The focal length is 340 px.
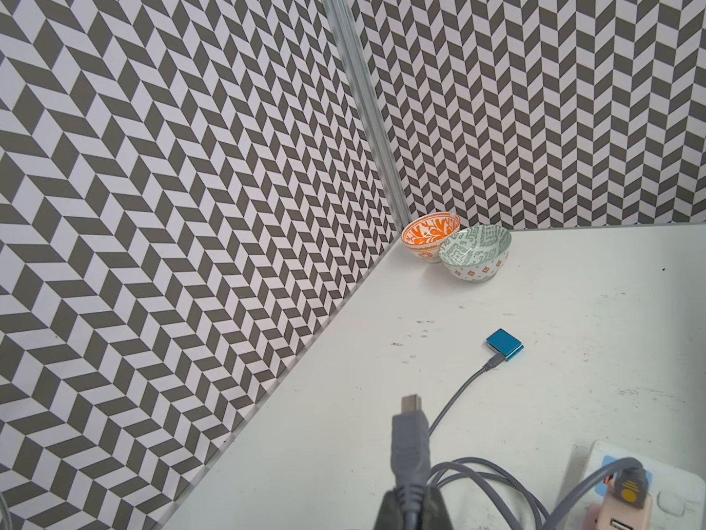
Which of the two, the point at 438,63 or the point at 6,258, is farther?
the point at 438,63

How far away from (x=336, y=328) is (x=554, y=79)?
1.731 ft

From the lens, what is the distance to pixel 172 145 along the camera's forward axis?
0.47m

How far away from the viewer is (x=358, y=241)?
72.8 cm

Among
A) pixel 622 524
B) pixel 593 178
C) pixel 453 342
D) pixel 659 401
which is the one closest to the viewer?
pixel 622 524

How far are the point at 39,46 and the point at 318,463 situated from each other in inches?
18.60

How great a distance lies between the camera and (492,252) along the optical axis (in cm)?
56.0

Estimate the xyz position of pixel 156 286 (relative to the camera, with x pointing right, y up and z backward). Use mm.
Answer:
(-232, -28, -447)

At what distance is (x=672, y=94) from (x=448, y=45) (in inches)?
13.87

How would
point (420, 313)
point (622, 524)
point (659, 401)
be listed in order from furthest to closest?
point (420, 313)
point (659, 401)
point (622, 524)

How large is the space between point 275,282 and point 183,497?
299 mm

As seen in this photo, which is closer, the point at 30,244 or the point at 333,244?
the point at 30,244

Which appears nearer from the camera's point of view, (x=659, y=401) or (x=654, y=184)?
(x=659, y=401)

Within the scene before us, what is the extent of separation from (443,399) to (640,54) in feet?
1.79

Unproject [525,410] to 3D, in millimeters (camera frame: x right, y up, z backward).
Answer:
(185, -146, -337)

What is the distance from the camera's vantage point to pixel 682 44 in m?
0.46

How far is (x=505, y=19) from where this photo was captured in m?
0.56

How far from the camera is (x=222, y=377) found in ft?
1.65

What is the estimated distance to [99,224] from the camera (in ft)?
1.34

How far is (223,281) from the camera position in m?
0.51

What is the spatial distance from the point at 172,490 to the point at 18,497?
0.14m

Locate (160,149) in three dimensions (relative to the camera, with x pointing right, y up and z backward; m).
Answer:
(-0.222, 0.124, -0.457)

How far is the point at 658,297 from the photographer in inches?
14.91
